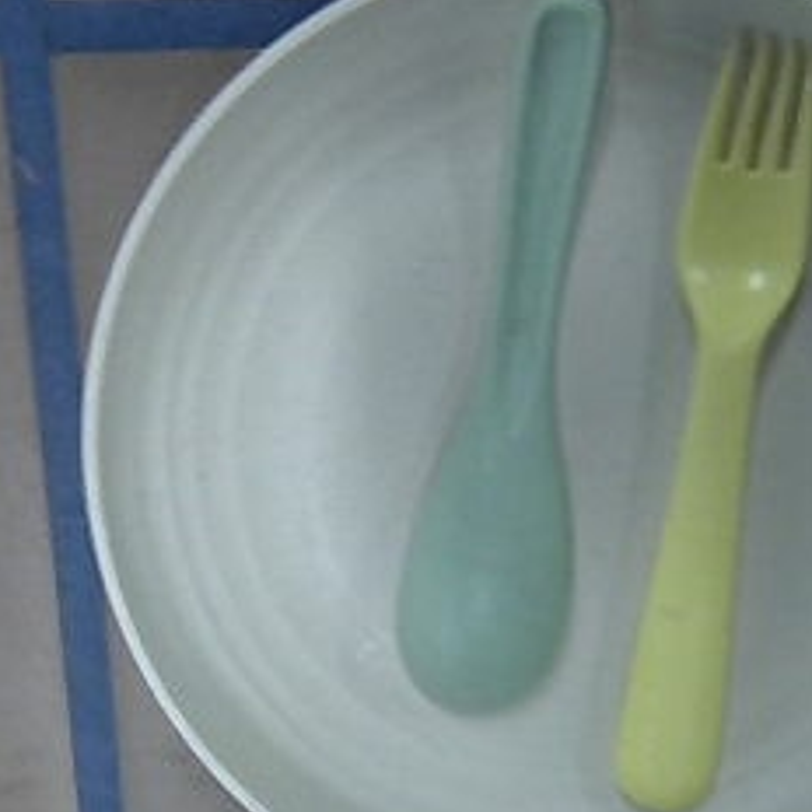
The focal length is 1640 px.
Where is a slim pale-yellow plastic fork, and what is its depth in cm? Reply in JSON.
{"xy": [747, 215], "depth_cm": 32.6}
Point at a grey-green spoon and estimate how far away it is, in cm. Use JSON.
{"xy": [484, 600], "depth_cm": 36.4}
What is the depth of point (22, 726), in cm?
37.0
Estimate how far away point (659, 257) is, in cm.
34.3
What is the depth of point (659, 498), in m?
0.359
